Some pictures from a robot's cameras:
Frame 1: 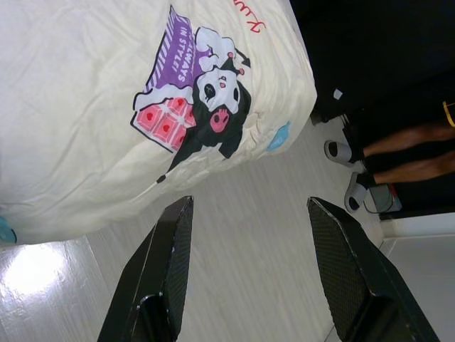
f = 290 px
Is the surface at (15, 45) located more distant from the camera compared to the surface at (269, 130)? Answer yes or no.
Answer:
no
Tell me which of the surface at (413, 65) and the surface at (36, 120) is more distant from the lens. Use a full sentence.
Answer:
Of the surface at (413, 65) and the surface at (36, 120), the more distant from the viewpoint is the surface at (413, 65).
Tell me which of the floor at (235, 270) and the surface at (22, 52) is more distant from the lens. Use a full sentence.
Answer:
Comparing the floor at (235, 270) with the surface at (22, 52), the object at greater depth is the floor at (235, 270).
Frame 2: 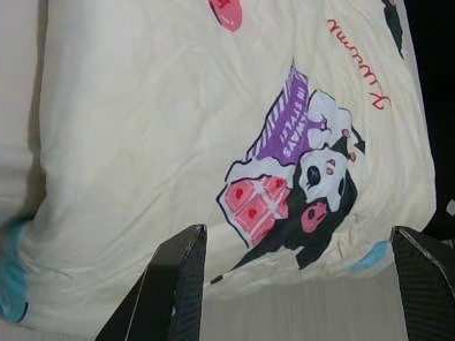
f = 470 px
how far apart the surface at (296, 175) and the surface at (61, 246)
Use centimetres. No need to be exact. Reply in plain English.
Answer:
Straight-line distance, the surface at (296, 175) to the surface at (61, 246): 22 cm.
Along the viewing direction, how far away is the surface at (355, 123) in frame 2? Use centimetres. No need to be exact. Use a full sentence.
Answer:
The estimated depth of the surface at (355, 123) in frame 2 from the camera is 53 cm.
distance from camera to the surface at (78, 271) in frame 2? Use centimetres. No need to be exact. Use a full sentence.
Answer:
The depth of the surface at (78, 271) in frame 2 is 31 cm.
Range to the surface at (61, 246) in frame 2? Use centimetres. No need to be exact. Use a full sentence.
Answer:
The camera's distance to the surface at (61, 246) in frame 2 comes out to 30 cm.
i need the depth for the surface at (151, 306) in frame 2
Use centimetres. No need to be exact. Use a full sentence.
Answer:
The surface at (151, 306) in frame 2 lies at roughly 8 cm from the camera.
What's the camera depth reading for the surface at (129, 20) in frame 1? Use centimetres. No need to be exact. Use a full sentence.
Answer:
The surface at (129, 20) in frame 1 has a depth from the camera of 32 cm.
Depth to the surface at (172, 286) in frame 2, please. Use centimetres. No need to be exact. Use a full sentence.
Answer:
The range from the camera to the surface at (172, 286) in frame 2 is 9 cm.
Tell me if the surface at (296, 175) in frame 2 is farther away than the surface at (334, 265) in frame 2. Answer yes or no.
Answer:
no
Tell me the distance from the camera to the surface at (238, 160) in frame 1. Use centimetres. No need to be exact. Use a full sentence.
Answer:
The estimated depth of the surface at (238, 160) in frame 1 from the camera is 50 cm.
